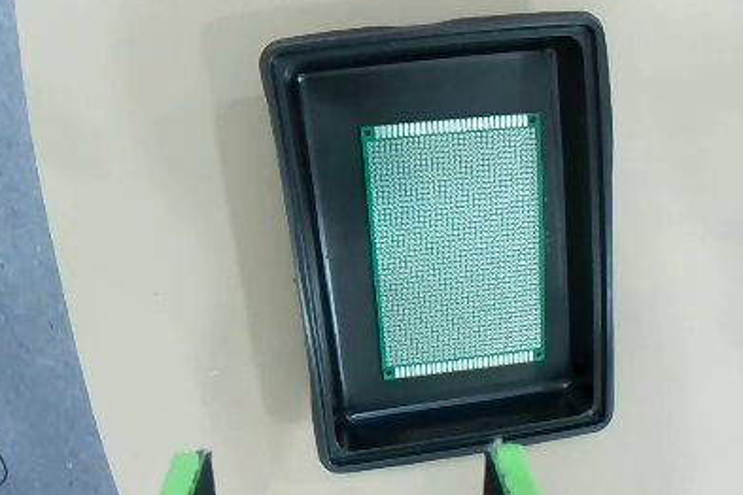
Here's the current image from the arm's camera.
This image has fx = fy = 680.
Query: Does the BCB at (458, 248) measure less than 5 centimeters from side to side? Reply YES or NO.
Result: NO
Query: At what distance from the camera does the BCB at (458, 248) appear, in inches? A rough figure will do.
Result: Close to 12 inches.
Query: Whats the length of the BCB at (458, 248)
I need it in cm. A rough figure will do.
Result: About 12 centimeters, I think.
